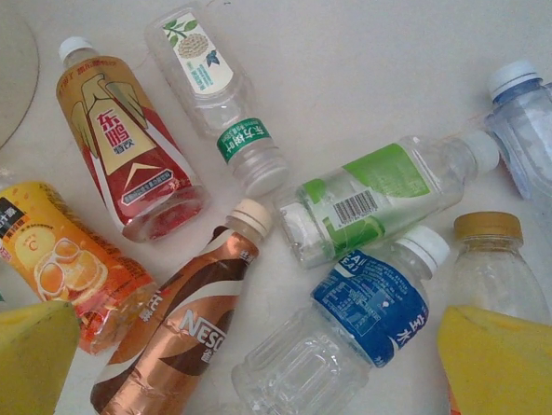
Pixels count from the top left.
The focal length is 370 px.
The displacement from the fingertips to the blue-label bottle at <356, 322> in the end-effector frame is two inches right, three inches down and three inches forward.
